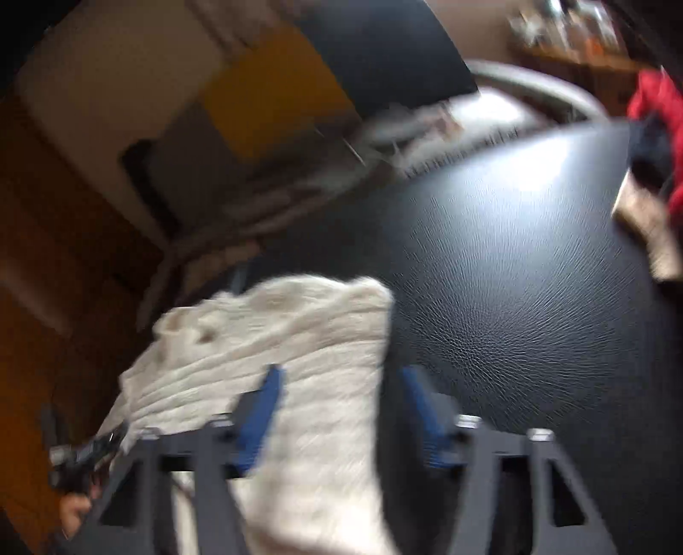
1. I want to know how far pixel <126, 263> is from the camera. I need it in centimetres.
102.5
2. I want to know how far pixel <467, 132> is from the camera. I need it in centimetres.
40.8
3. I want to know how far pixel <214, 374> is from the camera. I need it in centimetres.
19.8
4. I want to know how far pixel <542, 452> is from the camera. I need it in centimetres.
5.3
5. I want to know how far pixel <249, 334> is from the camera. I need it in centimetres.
20.6
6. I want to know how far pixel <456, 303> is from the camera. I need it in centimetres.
15.8
